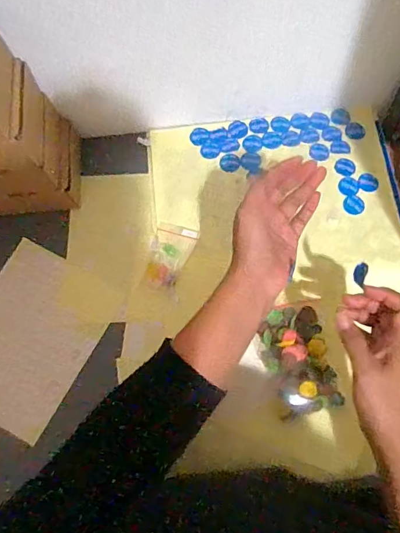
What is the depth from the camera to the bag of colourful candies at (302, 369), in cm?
52.1
